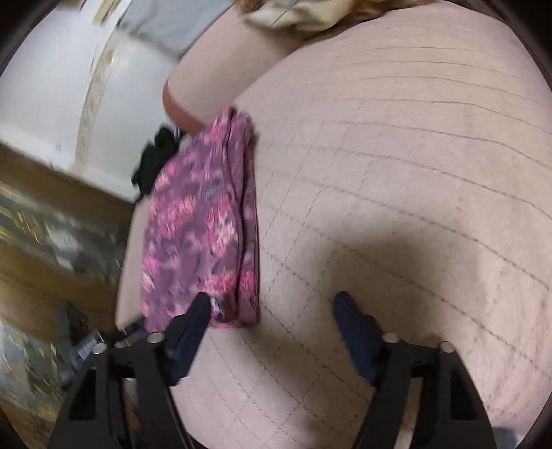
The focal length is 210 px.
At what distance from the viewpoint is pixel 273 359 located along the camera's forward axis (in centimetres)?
14.2

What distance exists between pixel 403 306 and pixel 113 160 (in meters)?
1.456

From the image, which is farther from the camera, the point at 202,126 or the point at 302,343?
the point at 202,126

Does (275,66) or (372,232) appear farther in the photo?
(275,66)

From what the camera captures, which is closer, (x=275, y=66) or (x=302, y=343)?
(x=302, y=343)

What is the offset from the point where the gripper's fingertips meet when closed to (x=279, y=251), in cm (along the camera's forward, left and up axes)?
(4.9, -0.4, 2.2)

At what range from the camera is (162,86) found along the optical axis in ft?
2.201

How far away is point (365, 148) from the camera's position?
153mm

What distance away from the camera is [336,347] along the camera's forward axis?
11.5 centimetres

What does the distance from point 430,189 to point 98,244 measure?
142.0 cm

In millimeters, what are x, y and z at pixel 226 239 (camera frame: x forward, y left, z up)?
(183, 40, -4)

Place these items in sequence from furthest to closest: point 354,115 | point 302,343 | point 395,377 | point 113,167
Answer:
point 113,167 → point 354,115 → point 302,343 → point 395,377

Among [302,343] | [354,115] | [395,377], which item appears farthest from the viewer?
[354,115]

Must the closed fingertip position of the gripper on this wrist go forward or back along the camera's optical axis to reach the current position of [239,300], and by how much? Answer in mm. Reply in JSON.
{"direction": "forward", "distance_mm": 43}

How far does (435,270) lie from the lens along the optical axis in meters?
0.090

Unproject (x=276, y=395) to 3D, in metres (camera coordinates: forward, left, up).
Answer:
(0.126, -0.003, -0.120)

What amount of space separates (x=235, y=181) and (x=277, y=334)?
15.4 centimetres

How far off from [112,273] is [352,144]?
1.326 metres

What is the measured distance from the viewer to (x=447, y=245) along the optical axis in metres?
0.089

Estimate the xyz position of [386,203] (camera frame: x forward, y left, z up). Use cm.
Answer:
(12.5, -7.5, 2.1)

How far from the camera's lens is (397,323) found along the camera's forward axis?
0.096m

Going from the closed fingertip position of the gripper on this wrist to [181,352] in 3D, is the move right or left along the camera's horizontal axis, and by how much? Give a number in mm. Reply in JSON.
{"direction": "left", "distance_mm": 39}

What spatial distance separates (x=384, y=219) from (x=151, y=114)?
109.6cm

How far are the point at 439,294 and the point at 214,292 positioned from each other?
0.513 feet

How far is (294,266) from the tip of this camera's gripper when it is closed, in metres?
0.037

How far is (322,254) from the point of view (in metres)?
0.148

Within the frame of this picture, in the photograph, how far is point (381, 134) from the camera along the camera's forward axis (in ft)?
0.475
